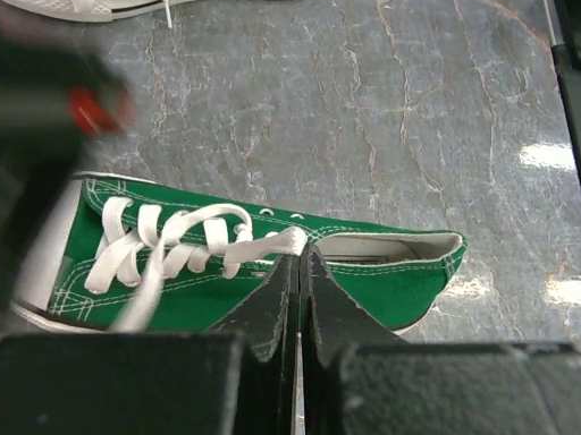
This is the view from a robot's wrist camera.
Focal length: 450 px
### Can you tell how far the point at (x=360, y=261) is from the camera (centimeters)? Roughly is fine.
24 cm

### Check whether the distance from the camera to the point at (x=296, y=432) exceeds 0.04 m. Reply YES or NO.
YES

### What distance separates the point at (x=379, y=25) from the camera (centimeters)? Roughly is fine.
36 cm

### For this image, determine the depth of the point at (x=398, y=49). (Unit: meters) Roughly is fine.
0.36 m

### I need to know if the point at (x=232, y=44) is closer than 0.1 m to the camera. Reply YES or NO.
NO

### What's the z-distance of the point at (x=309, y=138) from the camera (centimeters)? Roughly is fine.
32 cm

